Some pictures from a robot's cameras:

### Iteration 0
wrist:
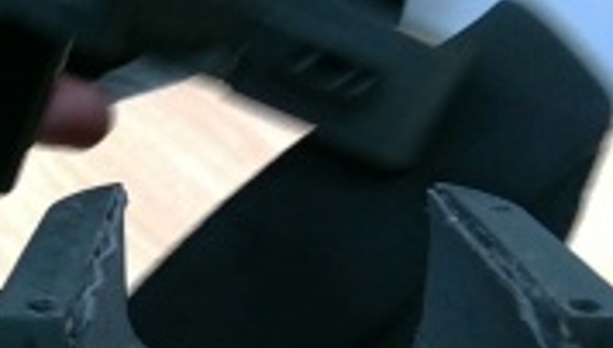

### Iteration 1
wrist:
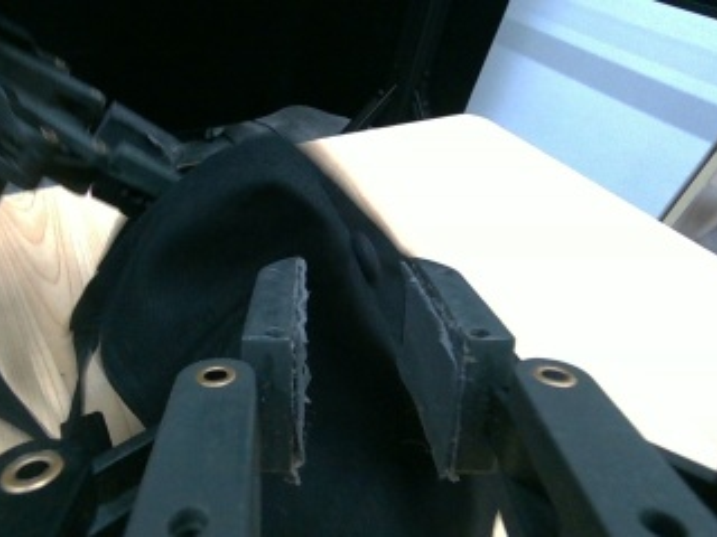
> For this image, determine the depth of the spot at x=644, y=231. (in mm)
444 millimeters.
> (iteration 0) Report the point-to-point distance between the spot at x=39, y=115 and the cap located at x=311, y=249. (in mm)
55 millimeters.
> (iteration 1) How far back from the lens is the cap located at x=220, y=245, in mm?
171 millimeters.
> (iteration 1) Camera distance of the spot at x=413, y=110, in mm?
1395 millimeters.
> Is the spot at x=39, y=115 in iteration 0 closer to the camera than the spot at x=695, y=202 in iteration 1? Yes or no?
Yes.
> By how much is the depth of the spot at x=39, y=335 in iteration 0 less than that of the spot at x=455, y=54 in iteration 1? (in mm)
1199 millimeters.
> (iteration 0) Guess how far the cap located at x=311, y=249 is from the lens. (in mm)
140 millimeters.
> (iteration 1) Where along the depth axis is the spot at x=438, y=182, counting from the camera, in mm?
440 millimeters.
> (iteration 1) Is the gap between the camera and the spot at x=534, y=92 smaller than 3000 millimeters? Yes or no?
Yes.
